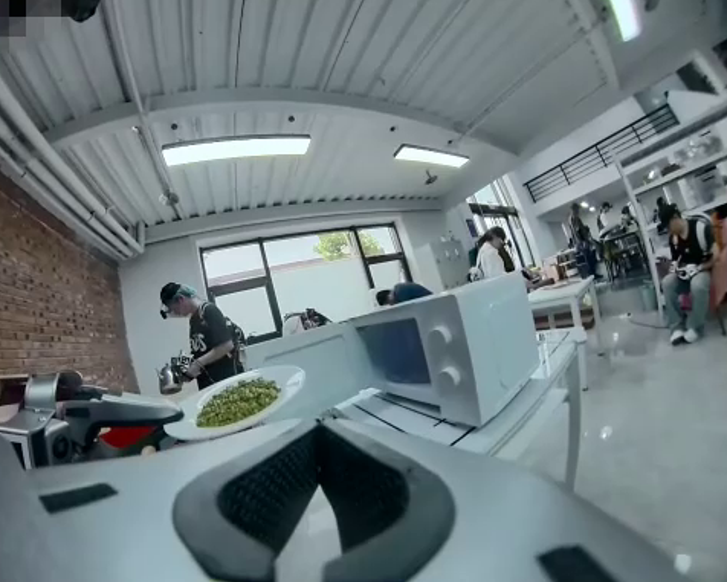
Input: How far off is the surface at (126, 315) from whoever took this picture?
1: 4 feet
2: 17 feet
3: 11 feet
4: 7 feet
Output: 4
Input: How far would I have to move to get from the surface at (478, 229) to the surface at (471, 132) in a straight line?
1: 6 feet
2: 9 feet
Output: 1
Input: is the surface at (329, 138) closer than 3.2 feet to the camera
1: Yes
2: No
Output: 2
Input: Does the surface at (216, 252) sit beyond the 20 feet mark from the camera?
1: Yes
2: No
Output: 2
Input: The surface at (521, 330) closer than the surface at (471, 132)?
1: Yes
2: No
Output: 1
